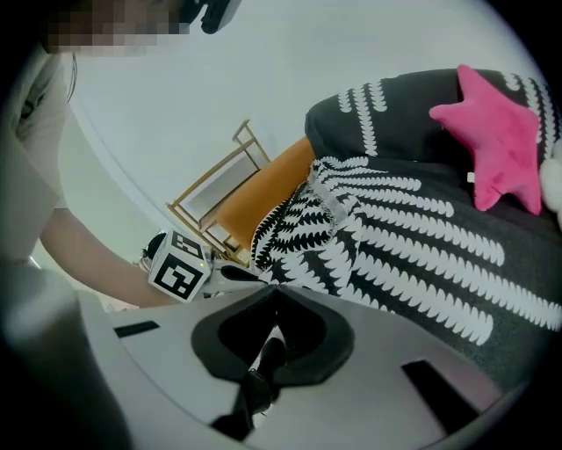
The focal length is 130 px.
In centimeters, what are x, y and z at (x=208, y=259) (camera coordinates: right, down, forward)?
(-12.3, 6.5, 20.8)

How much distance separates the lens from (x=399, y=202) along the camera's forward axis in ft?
0.830

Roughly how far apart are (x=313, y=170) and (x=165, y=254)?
0.580 meters

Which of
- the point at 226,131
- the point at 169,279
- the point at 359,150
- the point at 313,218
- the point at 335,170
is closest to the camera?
the point at 169,279

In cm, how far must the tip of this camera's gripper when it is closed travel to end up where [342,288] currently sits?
15.9

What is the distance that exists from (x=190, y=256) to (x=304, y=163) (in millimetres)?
550

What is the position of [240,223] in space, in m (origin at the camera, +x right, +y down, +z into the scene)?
(-0.143, 0.006, 0.465)

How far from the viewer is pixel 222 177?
3.192 feet

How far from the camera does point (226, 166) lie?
96.6 centimetres

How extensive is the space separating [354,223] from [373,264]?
9.3cm

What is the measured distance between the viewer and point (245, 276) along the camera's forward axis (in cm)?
25.3

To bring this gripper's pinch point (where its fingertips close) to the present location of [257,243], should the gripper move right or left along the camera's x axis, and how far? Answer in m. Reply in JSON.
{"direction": "left", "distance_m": 0.069}

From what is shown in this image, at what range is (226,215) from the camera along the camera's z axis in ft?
1.454

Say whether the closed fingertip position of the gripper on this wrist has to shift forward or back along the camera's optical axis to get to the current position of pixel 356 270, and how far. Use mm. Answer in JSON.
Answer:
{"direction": "forward", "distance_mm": 115}

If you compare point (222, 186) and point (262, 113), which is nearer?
point (262, 113)

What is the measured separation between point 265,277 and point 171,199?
3.374 ft

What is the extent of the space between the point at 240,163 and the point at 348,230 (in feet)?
3.349

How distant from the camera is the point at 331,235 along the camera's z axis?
0.295m

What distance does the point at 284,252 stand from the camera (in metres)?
0.372

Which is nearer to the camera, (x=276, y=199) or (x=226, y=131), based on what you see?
(x=276, y=199)

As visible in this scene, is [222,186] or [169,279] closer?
[169,279]

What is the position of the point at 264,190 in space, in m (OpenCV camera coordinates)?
(-0.057, -0.118, 0.485)

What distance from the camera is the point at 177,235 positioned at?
17.2 cm

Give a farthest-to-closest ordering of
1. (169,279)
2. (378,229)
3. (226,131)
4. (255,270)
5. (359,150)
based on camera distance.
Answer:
(226,131) > (359,150) > (255,270) > (378,229) > (169,279)

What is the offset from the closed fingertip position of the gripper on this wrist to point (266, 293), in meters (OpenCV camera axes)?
(-0.003, 0.000, -0.016)

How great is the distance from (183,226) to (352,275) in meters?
1.154

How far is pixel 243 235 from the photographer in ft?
1.580
